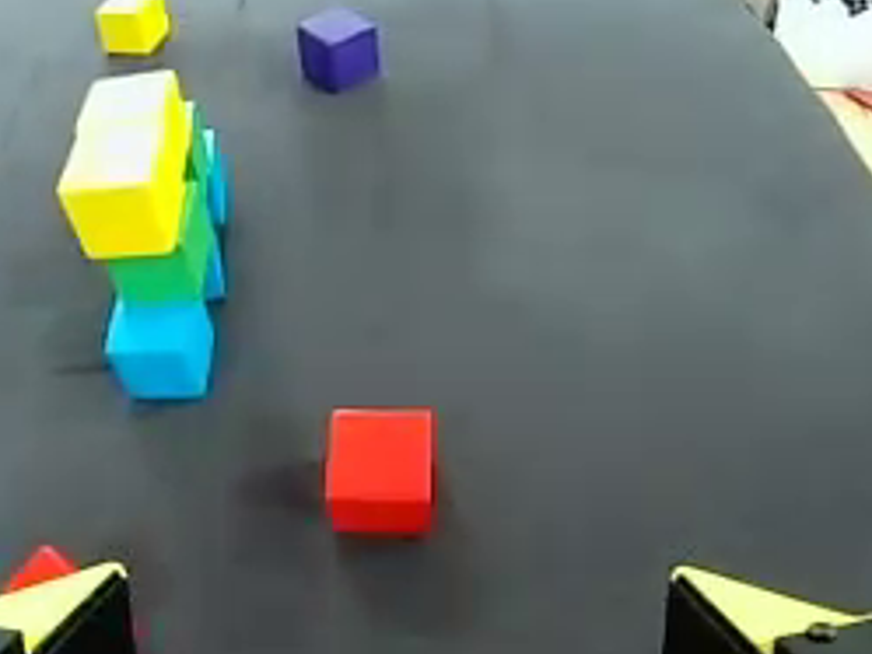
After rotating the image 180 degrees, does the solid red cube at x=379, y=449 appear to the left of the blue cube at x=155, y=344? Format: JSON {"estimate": "yes"}
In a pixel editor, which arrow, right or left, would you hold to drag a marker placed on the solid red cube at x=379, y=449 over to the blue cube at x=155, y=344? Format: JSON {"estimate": "left"}
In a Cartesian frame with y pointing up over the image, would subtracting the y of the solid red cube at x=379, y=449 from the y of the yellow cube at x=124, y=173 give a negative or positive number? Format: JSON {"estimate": "positive"}
